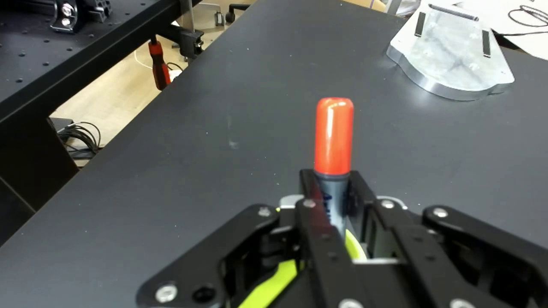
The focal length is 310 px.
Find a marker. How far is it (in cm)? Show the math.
Position in the image: (333, 164)
Edges: (314, 166), (350, 167)
Apparent size = sqrt((350 - 314)**2 + (167 - 166)**2) = 36 px
Actual size ~ 1.8 cm
Distance = focal length * actual size / apparent size = 310 * 1.8 / 36 = 15.5 cm
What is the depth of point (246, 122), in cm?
38.3
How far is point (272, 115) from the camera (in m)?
0.396
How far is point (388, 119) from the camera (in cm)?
41.5
